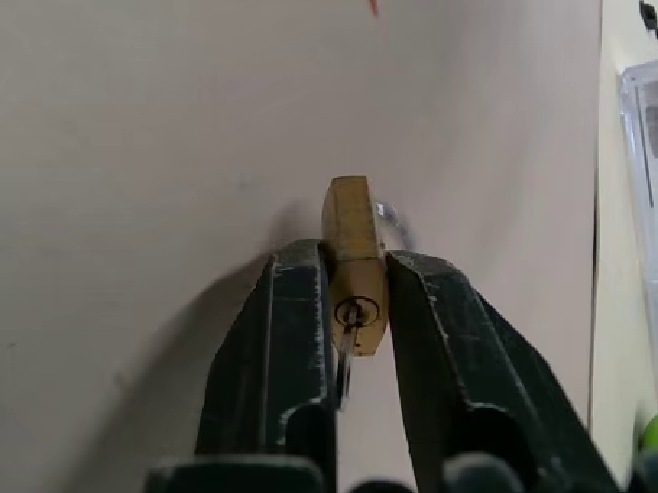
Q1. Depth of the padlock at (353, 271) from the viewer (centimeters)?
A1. Depth: 9.7 centimeters.

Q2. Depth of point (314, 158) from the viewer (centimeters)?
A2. Depth: 12.6 centimeters.

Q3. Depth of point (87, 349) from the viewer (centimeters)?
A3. Depth: 8.2 centimeters.

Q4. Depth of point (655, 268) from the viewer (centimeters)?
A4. Depth: 38.6 centimeters.

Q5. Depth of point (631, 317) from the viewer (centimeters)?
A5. Depth: 35.8 centimeters.

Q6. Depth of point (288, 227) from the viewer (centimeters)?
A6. Depth: 11.8 centimeters.

